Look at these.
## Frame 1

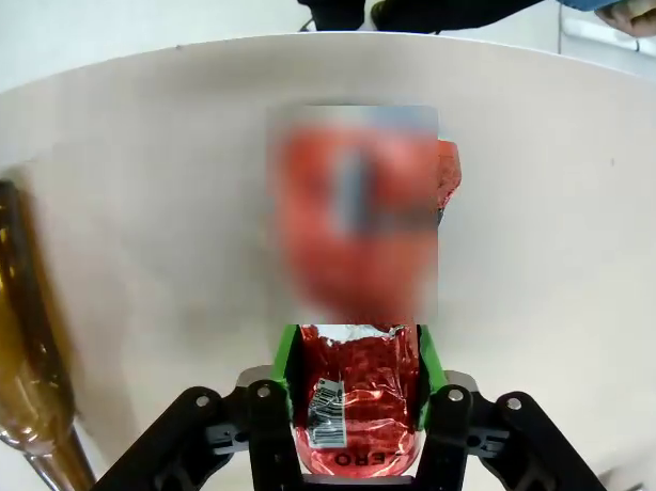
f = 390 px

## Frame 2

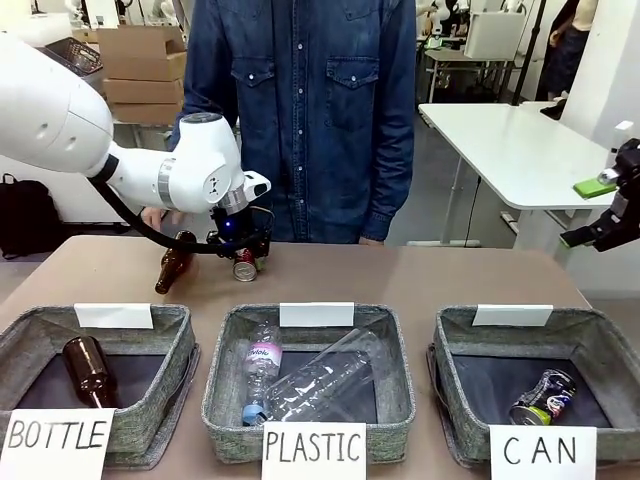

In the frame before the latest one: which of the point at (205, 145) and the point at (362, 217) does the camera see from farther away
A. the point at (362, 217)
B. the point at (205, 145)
B.
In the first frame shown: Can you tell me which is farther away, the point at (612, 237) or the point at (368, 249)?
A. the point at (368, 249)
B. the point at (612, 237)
B.
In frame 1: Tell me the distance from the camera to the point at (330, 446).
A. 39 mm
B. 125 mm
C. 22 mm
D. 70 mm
B.
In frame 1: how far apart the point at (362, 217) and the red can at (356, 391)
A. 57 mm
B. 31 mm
A.
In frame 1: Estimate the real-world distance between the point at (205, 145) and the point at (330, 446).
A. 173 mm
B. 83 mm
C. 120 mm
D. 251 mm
C.
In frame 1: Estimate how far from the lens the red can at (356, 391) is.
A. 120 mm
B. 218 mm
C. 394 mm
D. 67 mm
A.
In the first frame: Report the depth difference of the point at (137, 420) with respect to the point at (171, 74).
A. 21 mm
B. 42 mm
B.
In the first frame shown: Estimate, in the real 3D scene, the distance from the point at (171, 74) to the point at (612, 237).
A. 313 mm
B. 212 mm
B.
